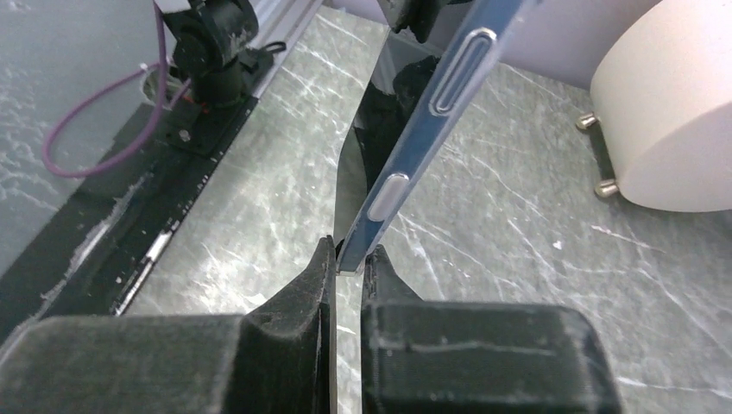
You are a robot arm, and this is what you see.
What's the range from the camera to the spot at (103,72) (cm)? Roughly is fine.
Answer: 49 centimetres
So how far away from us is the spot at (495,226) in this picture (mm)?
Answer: 472 millimetres
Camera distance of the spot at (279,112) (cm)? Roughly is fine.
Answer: 51 centimetres
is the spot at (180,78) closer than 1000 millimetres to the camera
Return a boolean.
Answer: true
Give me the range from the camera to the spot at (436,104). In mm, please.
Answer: 85 millimetres
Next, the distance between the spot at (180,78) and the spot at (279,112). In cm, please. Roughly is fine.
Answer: 12 centimetres
